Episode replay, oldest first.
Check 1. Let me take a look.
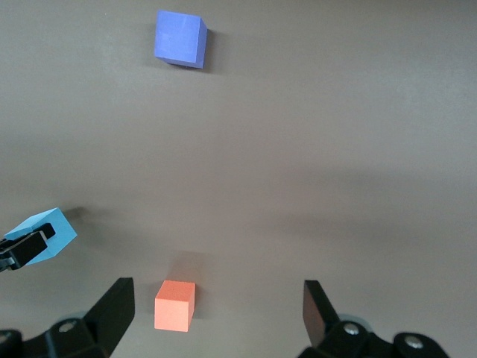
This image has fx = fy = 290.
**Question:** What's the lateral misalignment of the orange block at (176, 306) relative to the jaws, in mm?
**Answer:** left by 98 millimeters

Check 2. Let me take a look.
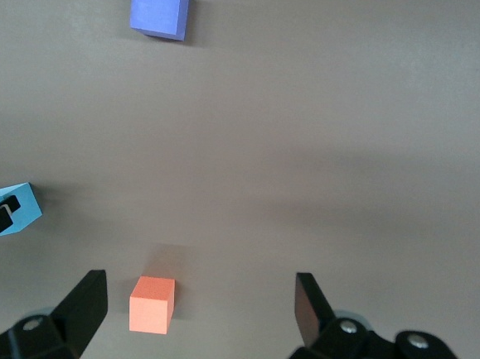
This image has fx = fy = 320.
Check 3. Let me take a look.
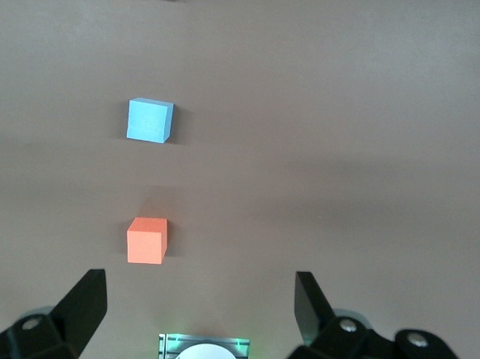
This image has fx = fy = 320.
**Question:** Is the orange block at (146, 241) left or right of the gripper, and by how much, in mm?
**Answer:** left by 124 millimeters

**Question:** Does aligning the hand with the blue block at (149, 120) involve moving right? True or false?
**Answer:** false

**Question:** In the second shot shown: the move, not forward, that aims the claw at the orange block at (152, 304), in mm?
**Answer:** left by 99 millimeters; down by 202 millimeters

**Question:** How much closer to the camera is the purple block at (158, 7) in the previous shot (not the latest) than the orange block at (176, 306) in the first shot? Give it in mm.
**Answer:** 117 millimeters

